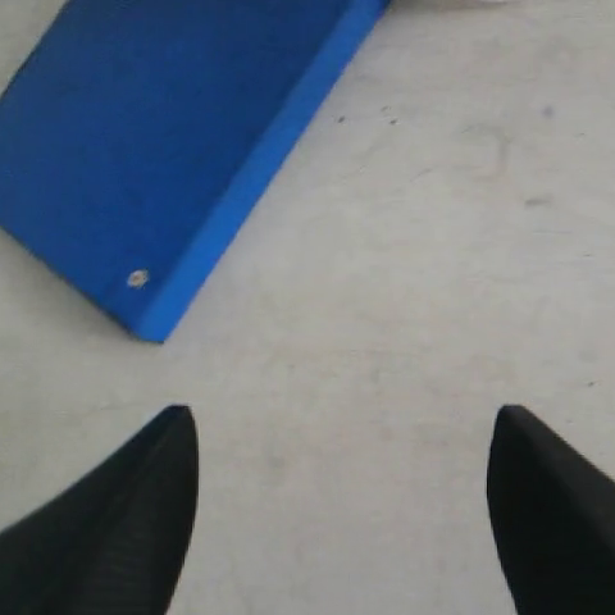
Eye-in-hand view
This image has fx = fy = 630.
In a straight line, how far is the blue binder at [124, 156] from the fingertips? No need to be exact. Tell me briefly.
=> The Euclidean distance from the gripper fingertips to the blue binder at [124, 156] is 19 cm.
